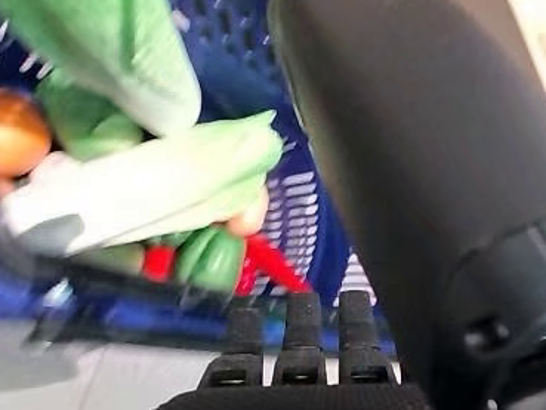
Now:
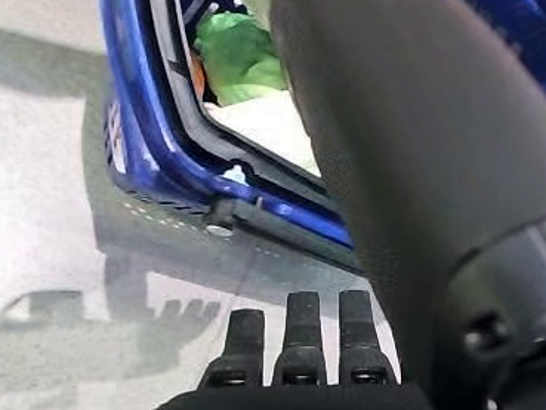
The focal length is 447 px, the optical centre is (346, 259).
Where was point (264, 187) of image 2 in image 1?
[84, 295]
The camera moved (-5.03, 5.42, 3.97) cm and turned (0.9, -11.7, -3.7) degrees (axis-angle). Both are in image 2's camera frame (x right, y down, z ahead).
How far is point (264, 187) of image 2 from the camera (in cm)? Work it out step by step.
In image 1: (84, 295)
Lens distortion: small
With the camera's turn undone = (84, 295) rotated by (-0.9, 11.7, 3.7) degrees = (193, 286)
Parallax in y = 286 - 187 = 99 px
Pixels from centre = 286 - 259 = 27 px
Depth = (focal length * move down - pixels from centre * move ahead) / parallax = (447 * 5.42 - 27 * 3.97) / 99 = (2422.74 - 107.19) / 99 = 2315.55 / 99 = 23.4 cm
